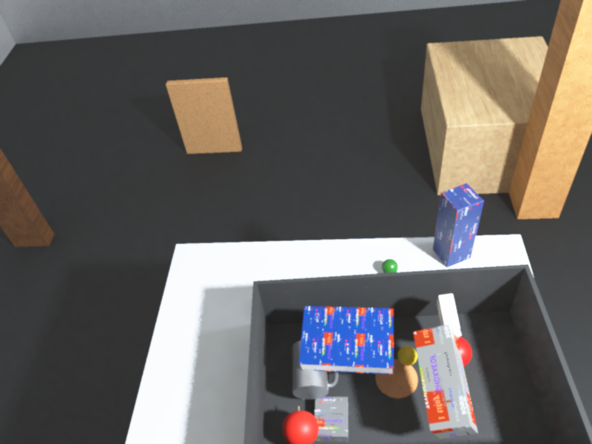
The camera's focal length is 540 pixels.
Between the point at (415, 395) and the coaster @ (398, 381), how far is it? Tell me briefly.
Around 4.6 centimetres, point to point.

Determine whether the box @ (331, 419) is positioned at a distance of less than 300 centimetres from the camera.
yes

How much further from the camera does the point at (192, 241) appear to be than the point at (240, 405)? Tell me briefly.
The point at (192, 241) sits 143.1 centimetres further back.

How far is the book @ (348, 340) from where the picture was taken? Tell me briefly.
Roughly 110.3 centimetres.

